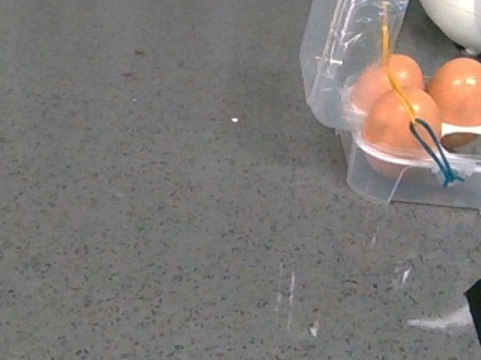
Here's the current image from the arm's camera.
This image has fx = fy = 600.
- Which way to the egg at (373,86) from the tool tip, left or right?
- right
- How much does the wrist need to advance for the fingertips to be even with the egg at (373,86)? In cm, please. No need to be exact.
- approx. 24 cm
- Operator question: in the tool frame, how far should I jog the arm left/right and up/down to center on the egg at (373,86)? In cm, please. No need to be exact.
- right: 10 cm, down: 7 cm
